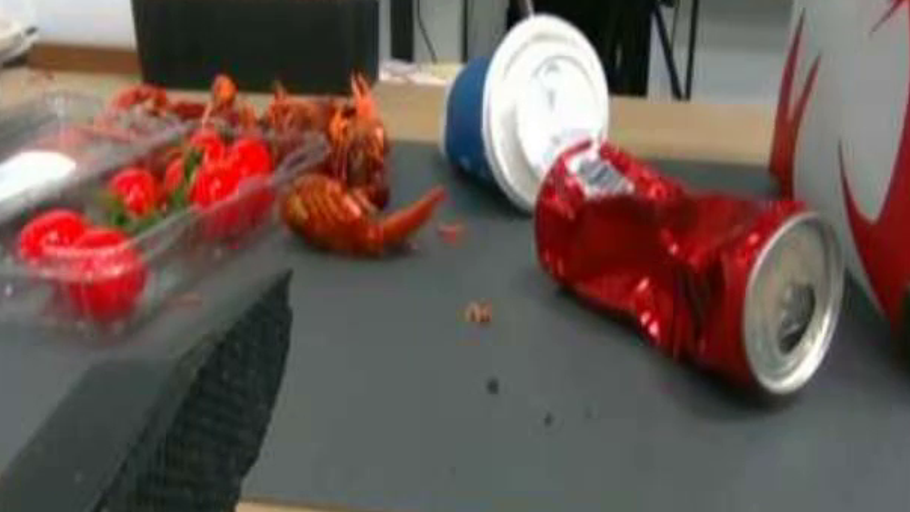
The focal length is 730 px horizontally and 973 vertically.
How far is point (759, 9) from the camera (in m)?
2.726
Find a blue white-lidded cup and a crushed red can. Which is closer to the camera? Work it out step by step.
Blue white-lidded cup: at (530, 100), depth ≈ 45.8 cm
Crushed red can: at (732, 281), depth ≈ 27.2 cm
Comparison: 27.2 < 45.8
Closer: crushed red can
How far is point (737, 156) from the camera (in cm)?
60.0
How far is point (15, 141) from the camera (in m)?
0.470
